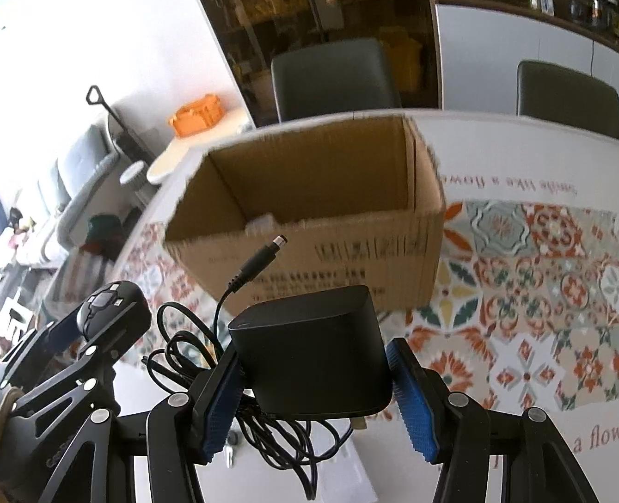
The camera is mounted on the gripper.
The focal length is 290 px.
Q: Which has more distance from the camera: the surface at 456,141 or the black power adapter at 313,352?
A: The surface at 456,141.
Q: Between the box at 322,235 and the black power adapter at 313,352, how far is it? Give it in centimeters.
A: 11.5cm.
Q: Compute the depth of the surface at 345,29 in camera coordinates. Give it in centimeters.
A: 87.8cm.
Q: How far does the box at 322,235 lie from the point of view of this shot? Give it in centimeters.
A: 19.8cm.
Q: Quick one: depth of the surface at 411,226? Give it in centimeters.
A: 18.1cm.
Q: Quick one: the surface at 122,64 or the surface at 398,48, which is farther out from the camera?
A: The surface at 122,64.
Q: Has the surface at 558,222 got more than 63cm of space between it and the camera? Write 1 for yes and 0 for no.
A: 0
